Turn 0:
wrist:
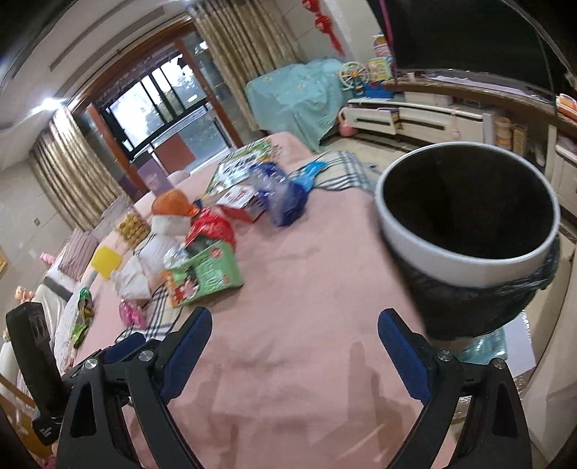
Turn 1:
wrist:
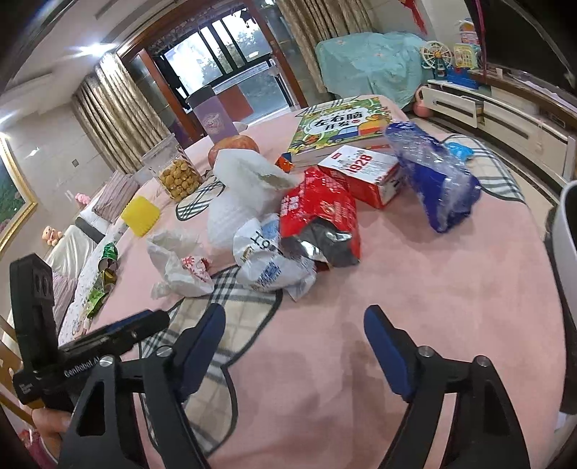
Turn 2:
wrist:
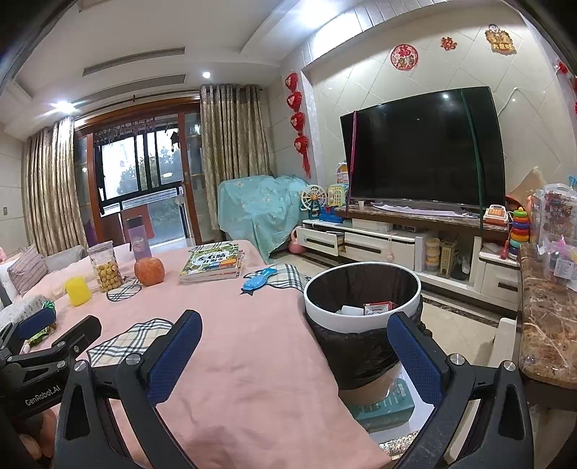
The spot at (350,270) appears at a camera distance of 45.4 cm.
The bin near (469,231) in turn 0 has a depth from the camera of 25.5 cm.
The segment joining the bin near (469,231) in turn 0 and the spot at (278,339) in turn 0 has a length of 30.5 cm.
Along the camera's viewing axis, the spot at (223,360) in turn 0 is 17.3 cm out.
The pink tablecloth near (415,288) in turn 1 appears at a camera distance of 13.3 cm.
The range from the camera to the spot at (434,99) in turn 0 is 83.2 cm.
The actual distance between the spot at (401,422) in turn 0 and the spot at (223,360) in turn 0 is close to 15.2 cm.
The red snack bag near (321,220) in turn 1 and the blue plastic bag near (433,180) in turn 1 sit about 8.8 cm from each other.
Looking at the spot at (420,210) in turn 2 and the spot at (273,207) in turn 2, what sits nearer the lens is the spot at (420,210) in turn 2.
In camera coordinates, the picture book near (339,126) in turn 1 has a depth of 30.6 cm.
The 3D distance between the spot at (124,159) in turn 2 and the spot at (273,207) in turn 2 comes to 326.9 cm.
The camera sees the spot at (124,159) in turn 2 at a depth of 296.1 cm.
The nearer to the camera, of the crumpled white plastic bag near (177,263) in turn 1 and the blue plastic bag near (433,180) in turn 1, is the blue plastic bag.
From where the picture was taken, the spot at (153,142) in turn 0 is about 306.8 cm away.
